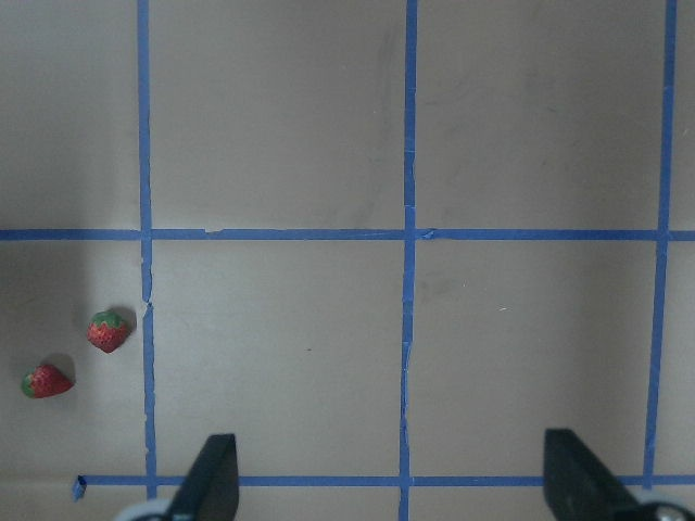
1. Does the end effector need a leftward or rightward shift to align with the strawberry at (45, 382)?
left
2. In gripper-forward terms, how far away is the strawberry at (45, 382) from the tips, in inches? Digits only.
10.9
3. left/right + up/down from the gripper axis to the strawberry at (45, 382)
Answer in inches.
left: 11.2, then down: 3.1
